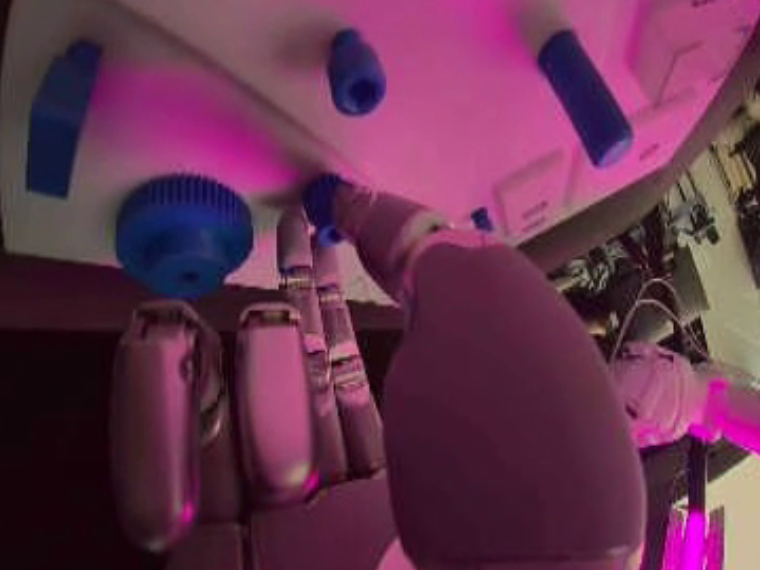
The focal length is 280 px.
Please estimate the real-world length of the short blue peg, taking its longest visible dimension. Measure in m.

0.019

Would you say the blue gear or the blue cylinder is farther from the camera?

blue gear

